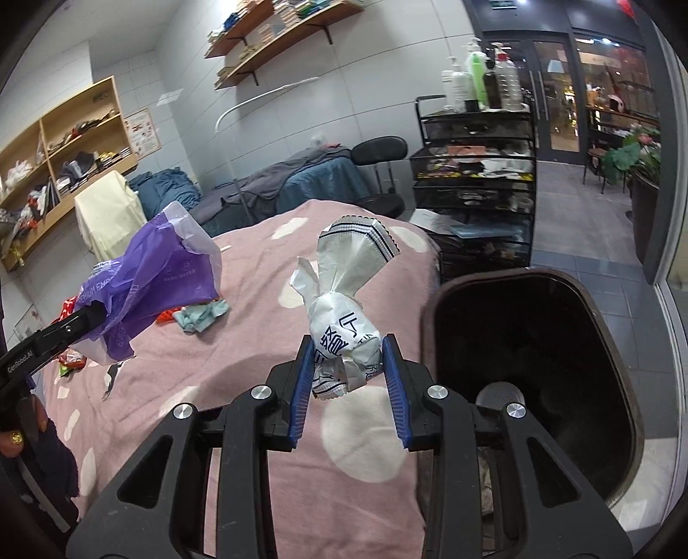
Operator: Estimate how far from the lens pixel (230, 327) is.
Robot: 0.324 m.
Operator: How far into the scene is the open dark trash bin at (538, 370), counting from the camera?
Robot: 0.330 m.
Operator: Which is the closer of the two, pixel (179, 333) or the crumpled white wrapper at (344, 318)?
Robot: The crumpled white wrapper at (344, 318).
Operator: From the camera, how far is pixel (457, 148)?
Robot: 0.618 m.
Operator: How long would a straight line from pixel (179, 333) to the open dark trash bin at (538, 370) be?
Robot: 0.564 m.
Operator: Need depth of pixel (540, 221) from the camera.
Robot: 1.653 m.
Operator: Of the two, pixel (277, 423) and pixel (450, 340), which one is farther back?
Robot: Pixel (450, 340).
